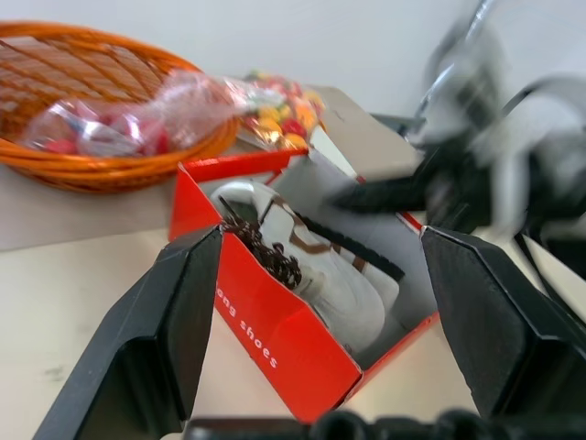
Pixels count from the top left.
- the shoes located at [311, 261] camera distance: 234 mm.
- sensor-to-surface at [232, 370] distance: 237 mm.
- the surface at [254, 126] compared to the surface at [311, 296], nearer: The surface at [311, 296].
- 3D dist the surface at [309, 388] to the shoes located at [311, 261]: 76 mm.
